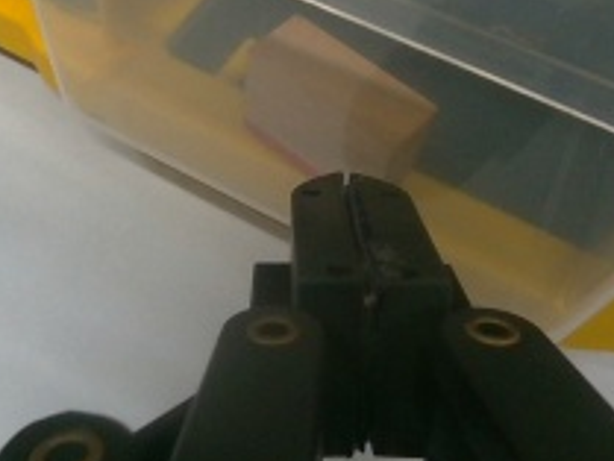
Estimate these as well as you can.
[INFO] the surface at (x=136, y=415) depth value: 133 millimeters
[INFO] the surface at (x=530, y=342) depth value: 72 millimeters
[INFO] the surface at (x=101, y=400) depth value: 133 millimeters
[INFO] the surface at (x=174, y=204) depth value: 160 millimeters
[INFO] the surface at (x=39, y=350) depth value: 137 millimeters
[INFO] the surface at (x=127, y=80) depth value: 128 millimeters
